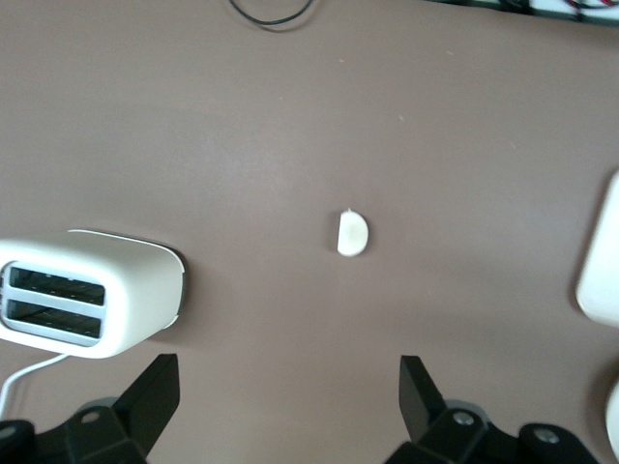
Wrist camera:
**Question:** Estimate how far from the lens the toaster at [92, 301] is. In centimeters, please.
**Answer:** The toaster at [92, 301] sits about 46.1 centimeters away.

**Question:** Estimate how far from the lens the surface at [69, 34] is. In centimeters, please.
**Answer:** The surface at [69, 34] sits about 59.0 centimeters away.

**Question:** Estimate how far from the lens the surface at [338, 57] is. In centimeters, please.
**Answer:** The surface at [338, 57] sits about 54.8 centimeters away.

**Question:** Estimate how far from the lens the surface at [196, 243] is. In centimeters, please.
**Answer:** The surface at [196, 243] sits about 59.1 centimeters away.

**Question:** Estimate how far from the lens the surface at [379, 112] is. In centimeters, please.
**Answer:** The surface at [379, 112] sits about 54.8 centimeters away.

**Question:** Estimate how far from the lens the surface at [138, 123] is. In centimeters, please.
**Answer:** The surface at [138, 123] sits about 58.8 centimeters away.

